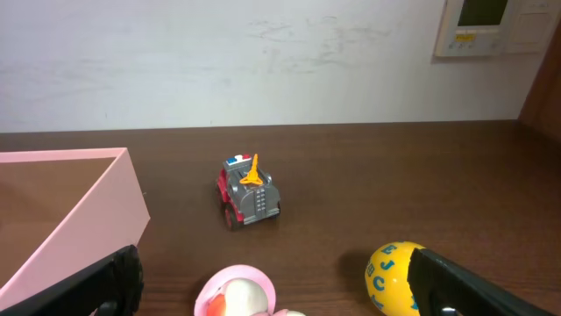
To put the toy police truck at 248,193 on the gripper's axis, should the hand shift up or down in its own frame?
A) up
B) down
B
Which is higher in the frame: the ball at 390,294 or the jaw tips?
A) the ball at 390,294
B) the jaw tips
B
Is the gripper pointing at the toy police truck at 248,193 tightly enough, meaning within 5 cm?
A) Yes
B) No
B
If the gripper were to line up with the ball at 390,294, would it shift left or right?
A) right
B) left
A
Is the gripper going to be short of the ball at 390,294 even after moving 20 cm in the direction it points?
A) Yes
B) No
B
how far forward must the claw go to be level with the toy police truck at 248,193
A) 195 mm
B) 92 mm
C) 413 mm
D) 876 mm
A
